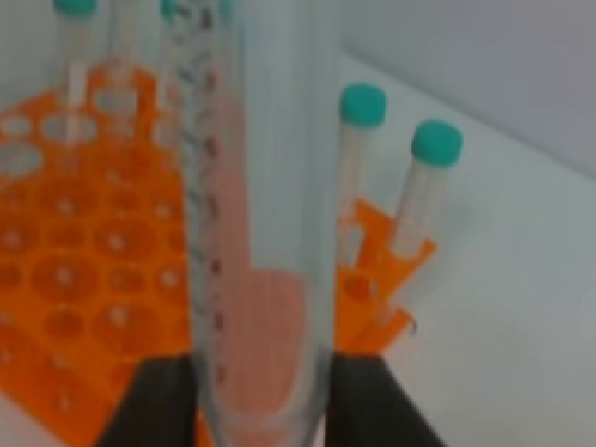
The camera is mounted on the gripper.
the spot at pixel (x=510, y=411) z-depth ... 48.6 cm
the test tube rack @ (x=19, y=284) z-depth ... 41.2 cm
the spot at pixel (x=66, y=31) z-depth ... 47.7 cm
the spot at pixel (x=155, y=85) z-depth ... 52.0 cm
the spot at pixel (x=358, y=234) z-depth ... 47.6 cm
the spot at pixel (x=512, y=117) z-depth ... 65.1 cm
